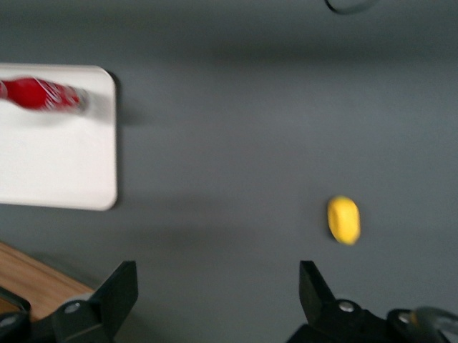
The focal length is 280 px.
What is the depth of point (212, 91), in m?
0.490
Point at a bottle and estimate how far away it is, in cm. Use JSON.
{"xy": [32, 93], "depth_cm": 40.1}
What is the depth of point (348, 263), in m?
0.520
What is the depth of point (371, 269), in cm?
51.9
